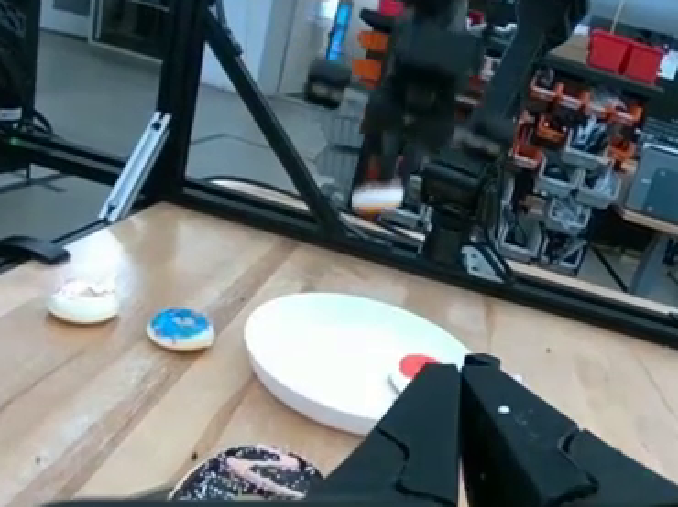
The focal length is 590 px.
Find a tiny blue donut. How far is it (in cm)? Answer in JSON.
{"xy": [182, 330], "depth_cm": 44.6}
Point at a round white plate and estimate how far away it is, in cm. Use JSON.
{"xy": [328, 339], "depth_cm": 49.5}
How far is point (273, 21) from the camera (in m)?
4.642
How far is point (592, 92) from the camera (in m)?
2.099
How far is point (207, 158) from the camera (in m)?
3.317
